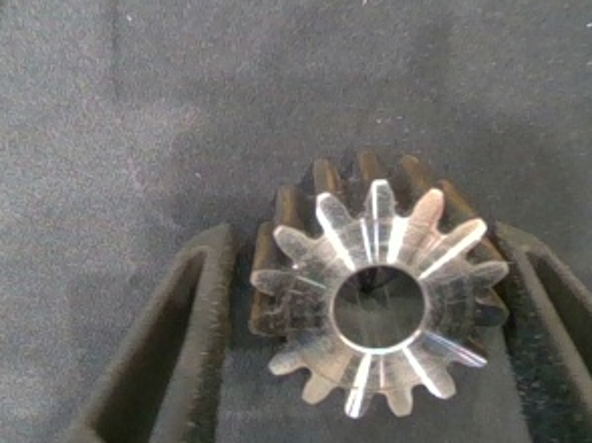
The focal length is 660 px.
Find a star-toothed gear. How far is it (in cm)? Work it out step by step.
Position in the image: (377, 301)
Edges: (252, 283), (496, 283)
Size in pixels = 496 − 252 = 244 px
Real size ≈ 3.8 cm
Depth = focal length × real size / size in pixels = 660 × 3.8 / 244 = 10.3 cm
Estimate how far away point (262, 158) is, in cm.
12.0
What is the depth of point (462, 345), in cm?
10.5
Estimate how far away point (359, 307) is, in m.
0.109
